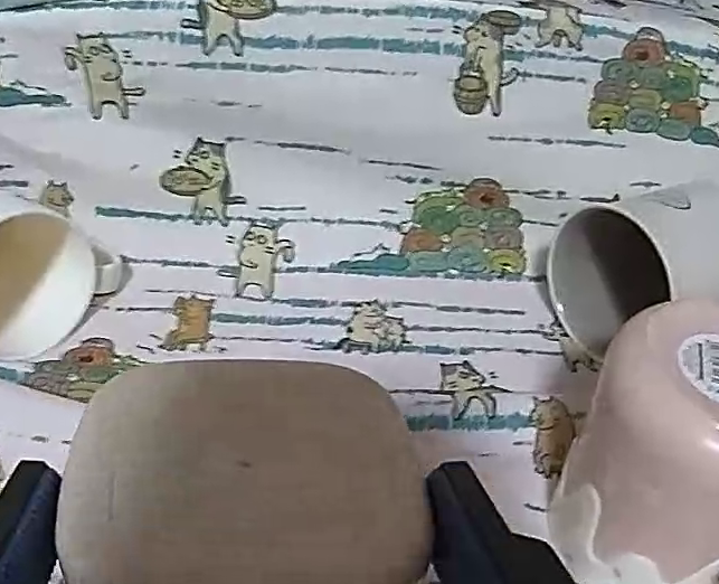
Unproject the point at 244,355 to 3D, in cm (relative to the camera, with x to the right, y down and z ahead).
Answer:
(-5.5, 3.0, 32.5)

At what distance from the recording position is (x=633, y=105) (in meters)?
0.349

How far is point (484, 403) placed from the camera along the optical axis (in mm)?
302

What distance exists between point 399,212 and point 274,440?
28.5cm

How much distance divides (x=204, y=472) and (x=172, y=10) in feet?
0.884

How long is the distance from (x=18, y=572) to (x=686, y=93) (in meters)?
0.381

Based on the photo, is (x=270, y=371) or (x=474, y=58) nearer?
(x=270, y=371)

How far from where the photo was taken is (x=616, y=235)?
35.5cm

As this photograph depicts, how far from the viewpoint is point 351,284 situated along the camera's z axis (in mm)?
375

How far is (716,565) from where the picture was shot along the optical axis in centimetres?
20.5

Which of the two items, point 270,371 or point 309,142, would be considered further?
point 309,142

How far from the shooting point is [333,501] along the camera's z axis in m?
0.101

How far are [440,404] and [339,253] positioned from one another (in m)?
0.121

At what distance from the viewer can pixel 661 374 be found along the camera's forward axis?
0.201m

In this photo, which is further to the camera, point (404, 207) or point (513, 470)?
point (404, 207)

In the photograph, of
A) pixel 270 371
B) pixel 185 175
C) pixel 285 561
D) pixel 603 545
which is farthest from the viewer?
pixel 185 175

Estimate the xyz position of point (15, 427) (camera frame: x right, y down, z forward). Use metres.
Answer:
(-0.145, 0.059, 0.262)

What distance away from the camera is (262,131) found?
350 mm

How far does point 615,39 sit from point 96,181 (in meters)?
0.293

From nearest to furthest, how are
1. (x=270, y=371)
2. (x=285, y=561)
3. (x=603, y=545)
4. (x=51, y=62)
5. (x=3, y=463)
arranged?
(x=285, y=561) → (x=270, y=371) → (x=603, y=545) → (x=3, y=463) → (x=51, y=62)

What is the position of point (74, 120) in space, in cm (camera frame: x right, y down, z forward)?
(-15.0, -9.3, 33.7)

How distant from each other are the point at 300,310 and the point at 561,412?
142 millimetres

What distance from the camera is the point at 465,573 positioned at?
0.097 meters
